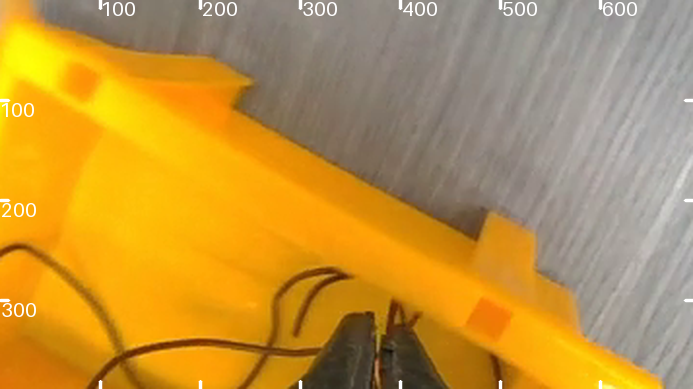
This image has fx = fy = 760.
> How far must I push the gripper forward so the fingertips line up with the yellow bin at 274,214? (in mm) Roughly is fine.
12 mm
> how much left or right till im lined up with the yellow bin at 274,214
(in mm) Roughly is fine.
left 18 mm
